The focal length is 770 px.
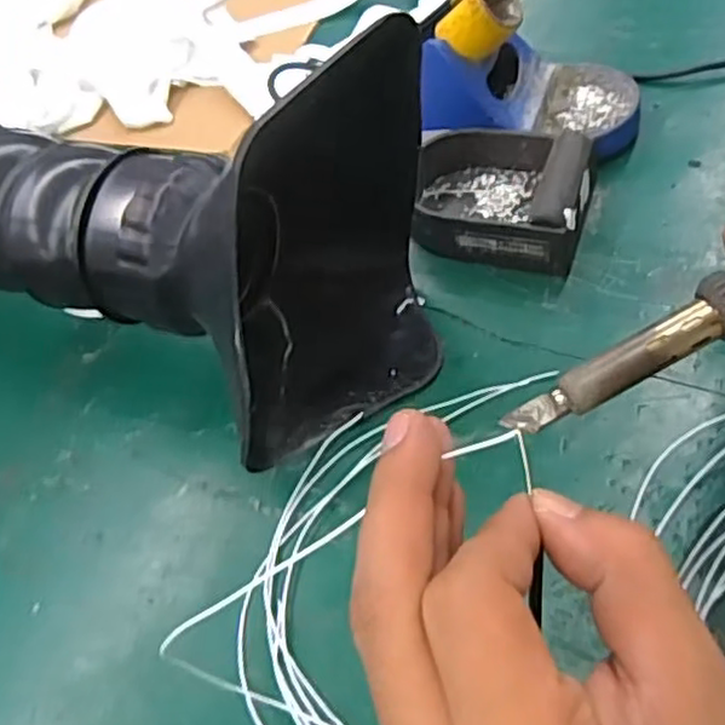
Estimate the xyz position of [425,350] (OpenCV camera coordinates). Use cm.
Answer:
(3.2, -0.7, 37.8)

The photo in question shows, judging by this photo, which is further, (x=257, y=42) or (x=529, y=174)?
(x=257, y=42)

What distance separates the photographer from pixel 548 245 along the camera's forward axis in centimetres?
37.5

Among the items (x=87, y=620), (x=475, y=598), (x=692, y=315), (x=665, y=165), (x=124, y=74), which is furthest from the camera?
(x=124, y=74)

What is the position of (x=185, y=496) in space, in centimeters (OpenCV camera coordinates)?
(-7.8, 6.0, 37.1)

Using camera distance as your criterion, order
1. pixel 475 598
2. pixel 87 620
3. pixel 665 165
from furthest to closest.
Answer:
pixel 665 165, pixel 87 620, pixel 475 598

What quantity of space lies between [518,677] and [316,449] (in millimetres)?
214

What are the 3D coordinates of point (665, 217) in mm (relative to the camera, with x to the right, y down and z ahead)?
(163, -78, 394)

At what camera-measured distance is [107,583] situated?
1.166 ft

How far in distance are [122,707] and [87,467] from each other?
114 mm

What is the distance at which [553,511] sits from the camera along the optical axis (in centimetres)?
19.2

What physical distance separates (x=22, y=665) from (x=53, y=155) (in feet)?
0.704

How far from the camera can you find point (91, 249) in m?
0.341

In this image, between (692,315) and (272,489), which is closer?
(692,315)

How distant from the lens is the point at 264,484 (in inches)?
14.32

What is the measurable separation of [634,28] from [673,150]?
12.4 cm

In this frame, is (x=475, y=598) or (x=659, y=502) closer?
(x=475, y=598)

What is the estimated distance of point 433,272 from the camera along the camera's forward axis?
0.410 meters

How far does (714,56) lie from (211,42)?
0.344 metres

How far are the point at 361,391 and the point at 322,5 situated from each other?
34.5 cm

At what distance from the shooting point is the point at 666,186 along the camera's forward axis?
406mm

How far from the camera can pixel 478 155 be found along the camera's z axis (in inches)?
17.07

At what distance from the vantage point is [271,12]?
573mm
